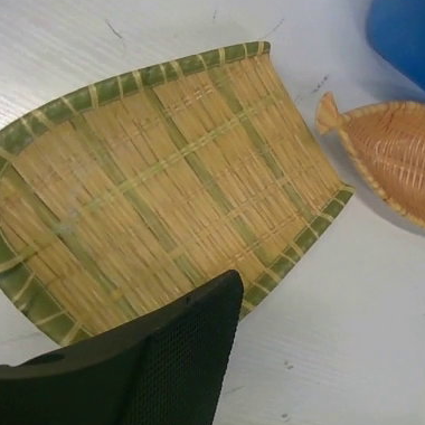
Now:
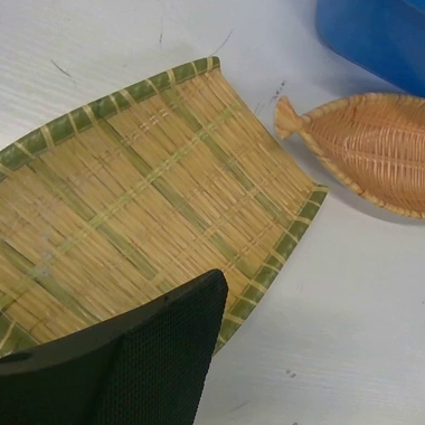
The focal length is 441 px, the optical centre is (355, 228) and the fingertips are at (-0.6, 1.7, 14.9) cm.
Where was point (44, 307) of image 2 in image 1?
[63, 263]
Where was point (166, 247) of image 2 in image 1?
[188, 223]
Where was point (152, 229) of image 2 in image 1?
[178, 203]
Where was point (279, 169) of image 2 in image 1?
[310, 162]
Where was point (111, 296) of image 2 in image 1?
[128, 263]
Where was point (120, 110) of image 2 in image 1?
[167, 80]
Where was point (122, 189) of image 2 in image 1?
[155, 159]
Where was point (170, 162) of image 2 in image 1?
[206, 139]
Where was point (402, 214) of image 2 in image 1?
[421, 225]
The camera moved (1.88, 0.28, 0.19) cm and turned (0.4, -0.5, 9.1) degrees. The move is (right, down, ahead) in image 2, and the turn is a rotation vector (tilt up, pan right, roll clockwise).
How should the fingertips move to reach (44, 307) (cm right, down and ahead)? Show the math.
Same point in image 1: (63, 263)
Lens distortion: small
Without the rotation = (63, 263) rotated by (-0.4, 0.5, -9.1) degrees = (78, 311)
Disparity in x = 78 - 44 = 34 px
Pixels from centre = 78 - 355 = -277 px
Depth = (focal length * move right - pixels from centre * move ahead) / disparity = (441 * 1.88 - (-277) * 0.19) / 34 = (829.08 - (-52.63)) / 34 = 881.71 / 34 = 25.9 cm
Right of the camera ≈ -18.6 cm
Down from the camera ≈ 4.7 cm
Offset = (right, down, depth) - fingertips = (-18.6, 4.7, 25.9) - (-0.6, 1.7, 14.9) = (-18.0, 3.0, 11.0) cm
Would the fingertips close on that exact spot? no
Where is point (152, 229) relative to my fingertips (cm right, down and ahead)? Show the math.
Same point in image 1: (178, 203)
Lens distortion: small
Without the rotation = (178, 203) rotated by (-0.4, 0.5, -9.1) degrees = (181, 234)
Disparity in x = 181 - 152 = 29 px
Pixels from centre = 181 - 355 = -174 px
Depth = (focal length * move right - pixels from centre * move ahead) / disparity = (441 * 1.88 - (-174) * 0.19) / 29 = (829.08 - (-33.06)) / 29 = 862.14 / 29 = 29.7 cm
Right of the camera = (x - centre x) * depth / focal length = (152 - 355) * 29.7 / 441 = -13.7 cm
Down from the camera = (y - centre y) * depth / focal length = (229 - 228) * 29.7 / 441 = 0.1 cm
Offset = (right, down, depth) - fingertips = (-13.7, 0.1, 29.7) - (-0.6, 1.7, 14.9) = (-13.1, -1.6, 14.8) cm
Would the fingertips close on that exact spot? no
